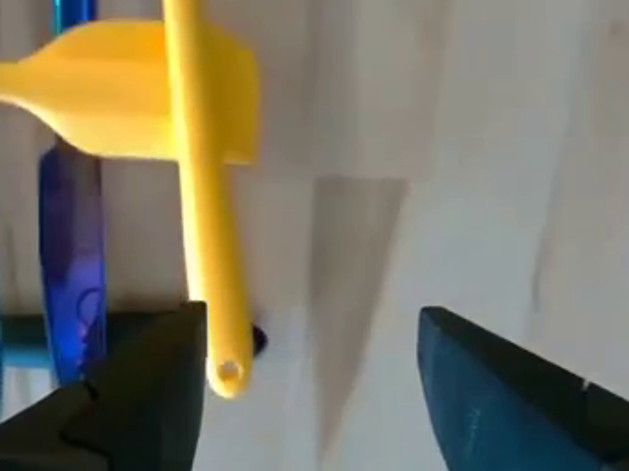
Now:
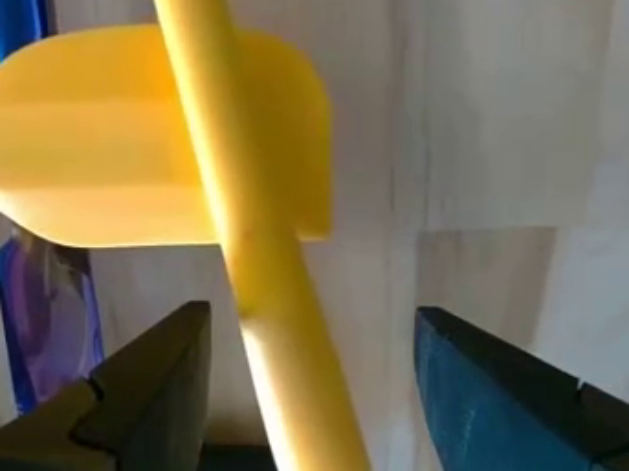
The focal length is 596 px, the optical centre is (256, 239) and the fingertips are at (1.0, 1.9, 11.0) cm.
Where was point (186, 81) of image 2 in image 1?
[176, 57]
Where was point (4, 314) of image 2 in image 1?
[42, 199]
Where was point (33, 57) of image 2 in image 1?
[86, 32]
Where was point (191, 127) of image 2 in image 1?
[177, 84]
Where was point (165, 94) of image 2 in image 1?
[161, 63]
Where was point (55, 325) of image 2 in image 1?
[75, 211]
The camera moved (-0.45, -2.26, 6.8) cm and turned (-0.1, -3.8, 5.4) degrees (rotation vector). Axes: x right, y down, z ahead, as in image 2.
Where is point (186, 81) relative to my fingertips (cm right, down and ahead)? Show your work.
Same point in image 1: (176, 57)
Lens distortion: small
Corrected for the turn = (176, 57) rotated by (0.1, 3.8, -5.4) degrees = (199, 64)
Disparity in y = 64 - 81 = -17 px
Pixels from centre = 64 - 239 = -175 px
Depth = (focal length * move down - pixels from centre * move ahead) / disparity = (596 * (-2.26) - (-175) * 6.8) / (-17) = (-1346.96 - (-1190)) / (-17) = -156.96 / (-17) = 9.2 cm
Right of the camera = (x - centre x) * depth / focal length = (186 - 256) * 9.2 / 596 = -1.1 cm
Down from the camera = (y - centre y) * depth / focal length = (81 - 239) * 9.2 / 596 = -2.4 cm
From the fingertips = (right, down, depth) - fingertips = (-1.1, -2.4, 9.2) - (1.0, 1.9, 11.0) = (-2.1, -4.3, -1.8) cm
Is that point where the fingertips would close? no
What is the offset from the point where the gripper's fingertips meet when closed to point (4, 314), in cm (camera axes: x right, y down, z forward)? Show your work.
Same point in image 1: (42, 199)
Lens distortion: small
Corrected for the turn = (42, 199) rotated by (0.1, 3.8, -5.4) degrees = (83, 217)
Disparity in y = 217 - 314 = -97 px
Pixels from centre = 217 - 239 = -22 px
Depth = (focal length * move down - pixels from centre * move ahead) / disparity = (596 * (-2.26) - (-22) * 6.8) / (-97) = (-1346.96 - (-149.6)) / (-97) = -1197.36 / (-97) = 12.3 cm
Right of the camera = (x - centre x) * depth / focal length = (4 - 256) * 12.3 / 596 = -5.2 cm
Down from the camera = (y - centre y) * depth / focal length = (314 - 239) * 12.3 / 596 = 1.5 cm
From the fingertips = (right, down, depth) - fingertips = (-5.2, 1.5, 12.3) - (1.0, 1.9, 11.0) = (-6.2, -0.4, 1.3) cm
Is that point where the fingertips would close? no
